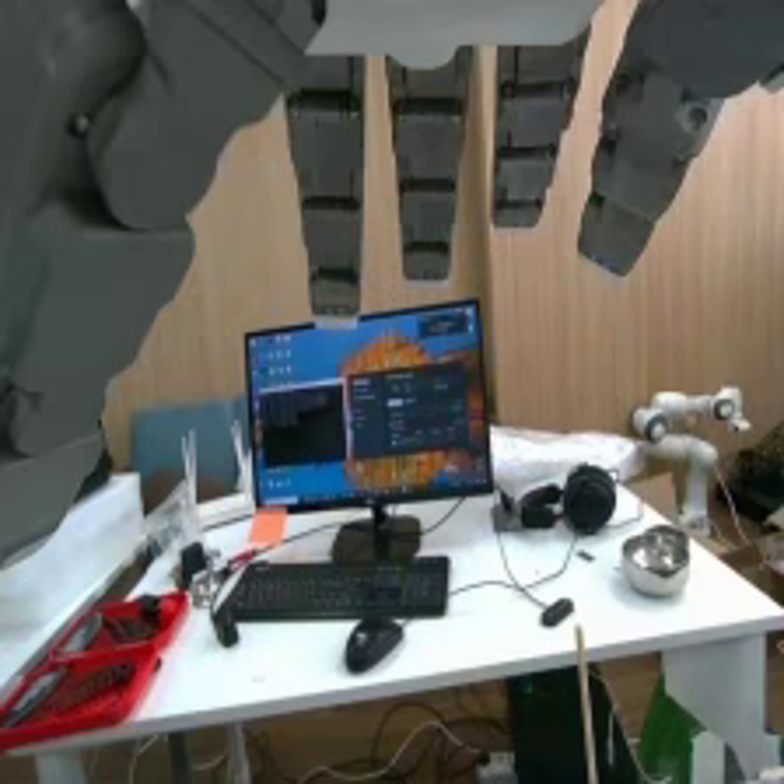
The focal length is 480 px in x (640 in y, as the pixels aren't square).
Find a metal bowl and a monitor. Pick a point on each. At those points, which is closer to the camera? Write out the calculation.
Metal bowl: pixel (656, 558), depth ≈ 82.3 cm
Monitor: pixel (379, 411), depth ≈ 108.1 cm
Comparison: 82.3 < 108.1
Answer: metal bowl
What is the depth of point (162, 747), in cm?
176.7
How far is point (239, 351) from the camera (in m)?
2.713
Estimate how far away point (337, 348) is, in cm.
109.6
